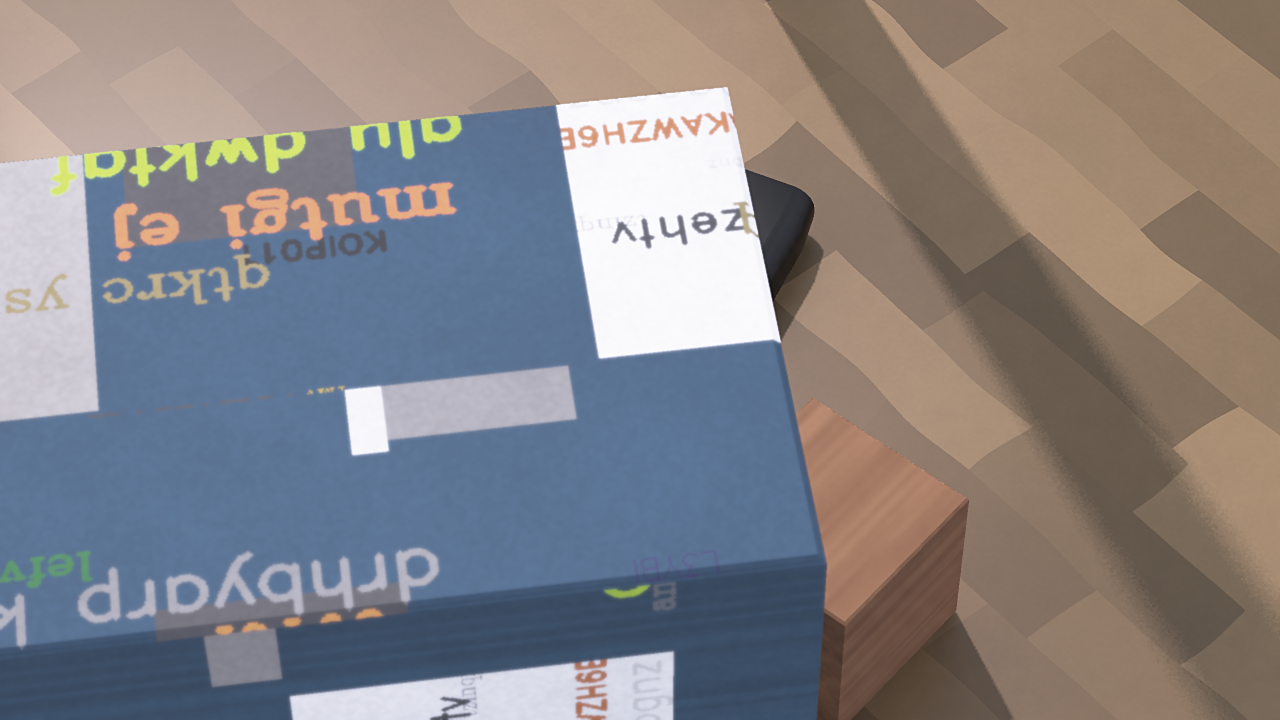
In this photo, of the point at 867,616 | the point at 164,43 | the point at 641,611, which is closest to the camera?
the point at 641,611

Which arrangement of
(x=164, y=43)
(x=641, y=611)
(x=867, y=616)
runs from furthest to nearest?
(x=164, y=43)
(x=867, y=616)
(x=641, y=611)

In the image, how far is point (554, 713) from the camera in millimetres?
372

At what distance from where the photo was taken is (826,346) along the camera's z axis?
0.574 metres

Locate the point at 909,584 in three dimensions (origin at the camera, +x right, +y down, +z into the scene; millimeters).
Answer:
(38, 31, 520)

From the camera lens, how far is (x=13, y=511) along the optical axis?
36.1 centimetres

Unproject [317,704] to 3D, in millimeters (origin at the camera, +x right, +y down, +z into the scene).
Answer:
(-32, 34, 365)

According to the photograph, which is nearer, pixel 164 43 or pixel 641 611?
pixel 641 611

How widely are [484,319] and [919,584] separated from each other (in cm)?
16.1

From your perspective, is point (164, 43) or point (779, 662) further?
point (164, 43)

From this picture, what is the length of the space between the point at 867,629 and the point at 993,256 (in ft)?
0.297

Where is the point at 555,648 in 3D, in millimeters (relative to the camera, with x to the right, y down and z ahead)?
(-8, 28, 363)

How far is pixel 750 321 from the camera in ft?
1.233

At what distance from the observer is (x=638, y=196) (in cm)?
38.6

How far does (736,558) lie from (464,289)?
0.043m

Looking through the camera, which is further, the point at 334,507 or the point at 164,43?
the point at 164,43

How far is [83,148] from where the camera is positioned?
1.965 feet

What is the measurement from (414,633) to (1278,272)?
0.850ft

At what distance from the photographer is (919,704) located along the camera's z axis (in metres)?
0.533

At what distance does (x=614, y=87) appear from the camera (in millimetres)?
607

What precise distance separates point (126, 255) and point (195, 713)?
50 mm

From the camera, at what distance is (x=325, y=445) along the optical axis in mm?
366

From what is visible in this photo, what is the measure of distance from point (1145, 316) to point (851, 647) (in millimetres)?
92
